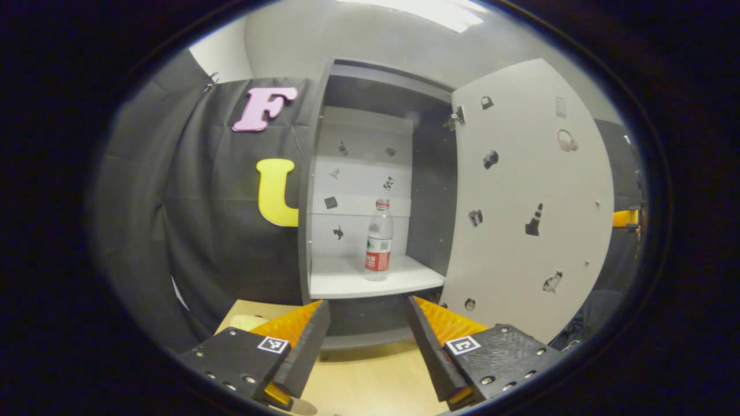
Query: Need depth of point <324, 292> from the camera. Roughly is fine. Tell me briefly.
Result: The camera sees point <324, 292> at a depth of 370 mm.
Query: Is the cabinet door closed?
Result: No, the cabinet door is open.
Query: How far does the open cabinet at <370, 173> lie from the point of view of this shot? Roughly is fine. Answer in a sentence.
Result: Along the camera's viewing axis, the open cabinet at <370, 173> is 657 mm out.
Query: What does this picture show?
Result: A gripper with two orange-and-black fingers faces an open cabinet with a plastic bottle inside, beside a dark curtain with two colourful letters on it.
Query: Tell me how far into the scene point <384, 221> sits, measured from the camera. Roughly is fine. Tell me briefly.
Result: Point <384, 221> sits 445 mm from the camera.
Query: Let me know the depth of point <367, 160>. Roughly is fine. Tell me briefly.
Result: In camera coordinates, point <367, 160> has a depth of 652 mm.
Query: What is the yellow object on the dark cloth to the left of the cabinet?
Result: A yellow letter, partly hidden
